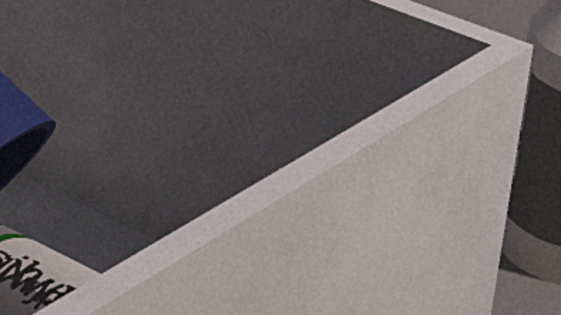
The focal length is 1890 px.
the spot at (543, 100) distance to camera - 63.8 centimeters
the spot at (281, 214) depth - 46.2 centimeters
additional distance the spot at (121, 224) beyond the spot at (151, 260) - 23.8 centimeters
the spot at (4, 215) observed depth - 66.7 centimeters
the spot at (121, 224) / the spot at (151, 260) distance - 23.9 centimeters
the spot at (221, 211) distance to camera - 45.1 centimeters
the spot at (88, 158) z distance from camera - 66.7 centimeters
